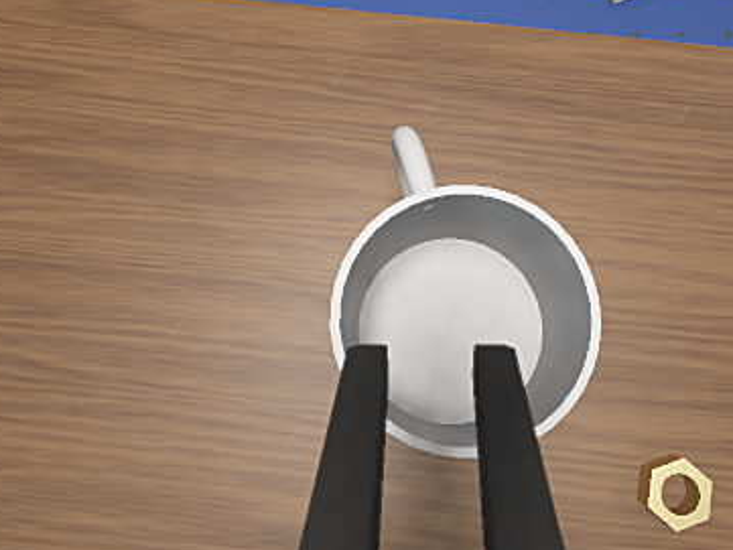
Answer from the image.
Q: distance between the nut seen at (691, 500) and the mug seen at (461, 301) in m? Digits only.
0.130
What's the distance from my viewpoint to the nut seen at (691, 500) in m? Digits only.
0.257
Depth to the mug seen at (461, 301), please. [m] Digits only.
0.279
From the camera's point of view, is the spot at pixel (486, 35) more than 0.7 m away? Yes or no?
No
